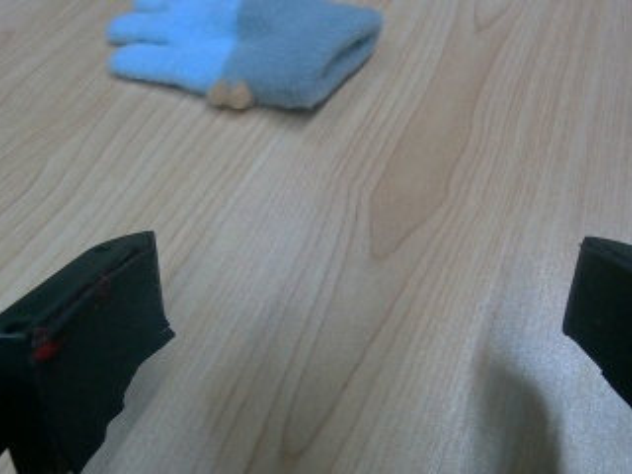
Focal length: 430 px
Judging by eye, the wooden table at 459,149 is 15.0 centimeters from the camera.
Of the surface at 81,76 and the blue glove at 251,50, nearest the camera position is the blue glove at 251,50.
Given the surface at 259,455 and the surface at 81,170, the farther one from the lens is the surface at 81,170.
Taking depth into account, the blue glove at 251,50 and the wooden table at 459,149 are 8.9 centimeters apart.
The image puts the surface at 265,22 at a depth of 17.6 centimeters.
